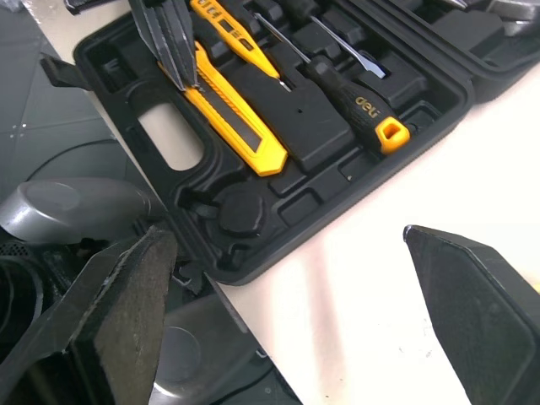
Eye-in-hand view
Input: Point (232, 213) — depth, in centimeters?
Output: 17.8 centimeters
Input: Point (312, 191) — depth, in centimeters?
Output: 18.2 centimeters
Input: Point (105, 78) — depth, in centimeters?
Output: 24.2 centimeters
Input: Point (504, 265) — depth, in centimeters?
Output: 6.7 centimeters
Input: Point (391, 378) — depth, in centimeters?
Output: 14.0 centimeters
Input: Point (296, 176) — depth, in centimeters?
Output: 18.4 centimeters
